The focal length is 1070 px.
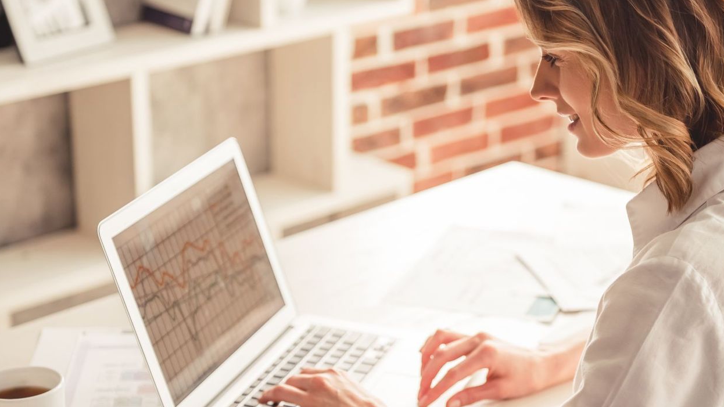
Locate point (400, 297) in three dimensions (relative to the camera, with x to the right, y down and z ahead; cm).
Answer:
(6, 14, 163)

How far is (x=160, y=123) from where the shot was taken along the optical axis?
8.79 ft

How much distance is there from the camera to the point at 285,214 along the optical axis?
2.60 metres

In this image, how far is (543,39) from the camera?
41.5 inches

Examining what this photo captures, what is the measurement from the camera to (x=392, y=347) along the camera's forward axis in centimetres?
147

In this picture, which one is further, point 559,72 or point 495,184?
point 495,184

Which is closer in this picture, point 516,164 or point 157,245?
point 157,245

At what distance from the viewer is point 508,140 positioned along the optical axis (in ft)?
11.7

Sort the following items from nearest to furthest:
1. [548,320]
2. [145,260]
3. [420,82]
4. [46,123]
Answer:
[145,260] → [548,320] → [46,123] → [420,82]

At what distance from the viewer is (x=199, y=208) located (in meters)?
1.36

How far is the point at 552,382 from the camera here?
4.57 feet

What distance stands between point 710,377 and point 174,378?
2.01ft

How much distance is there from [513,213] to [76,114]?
109 cm

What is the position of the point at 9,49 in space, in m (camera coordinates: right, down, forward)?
(-0.74, -0.33, 2.28)

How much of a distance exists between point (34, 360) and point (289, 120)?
1.46 metres

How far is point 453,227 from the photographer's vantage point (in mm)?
1883

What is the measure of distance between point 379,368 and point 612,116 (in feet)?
1.70

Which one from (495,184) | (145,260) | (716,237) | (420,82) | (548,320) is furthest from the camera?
(420,82)

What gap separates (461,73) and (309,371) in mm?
2165

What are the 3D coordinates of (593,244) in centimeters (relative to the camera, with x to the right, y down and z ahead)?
(39, 7, 181)

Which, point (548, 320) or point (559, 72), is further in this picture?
point (548, 320)

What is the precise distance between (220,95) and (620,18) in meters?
1.88

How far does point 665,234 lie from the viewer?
3.30ft
